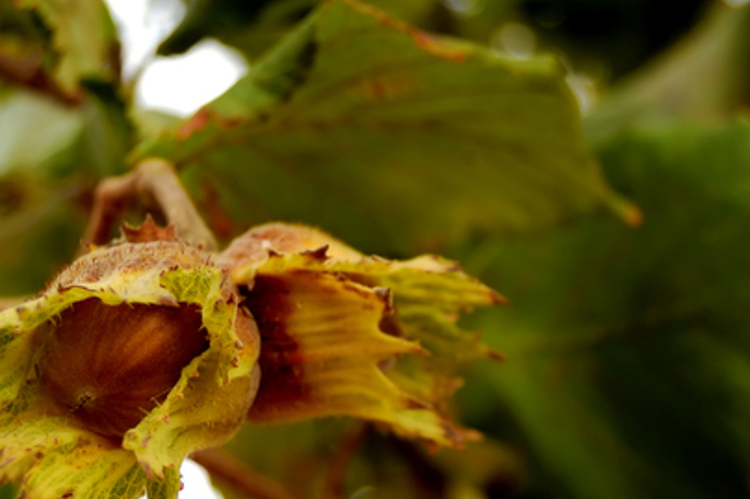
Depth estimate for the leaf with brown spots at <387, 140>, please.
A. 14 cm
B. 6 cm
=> A
